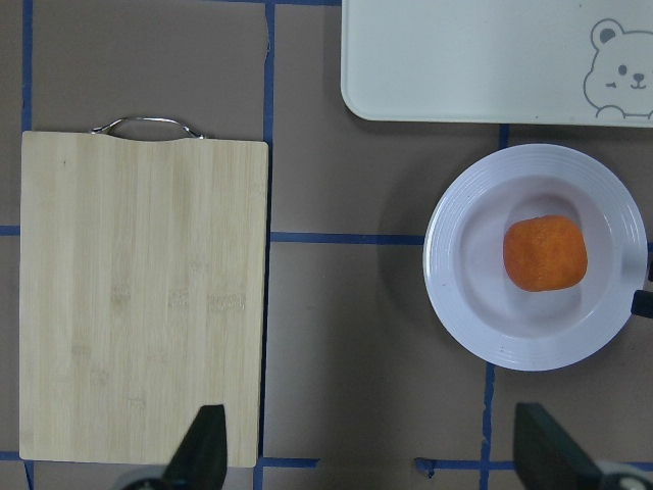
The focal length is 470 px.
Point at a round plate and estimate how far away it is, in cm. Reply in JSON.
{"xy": [515, 329], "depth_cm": 47.8}
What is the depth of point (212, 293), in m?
0.469
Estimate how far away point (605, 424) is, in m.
0.506
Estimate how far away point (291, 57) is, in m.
0.472
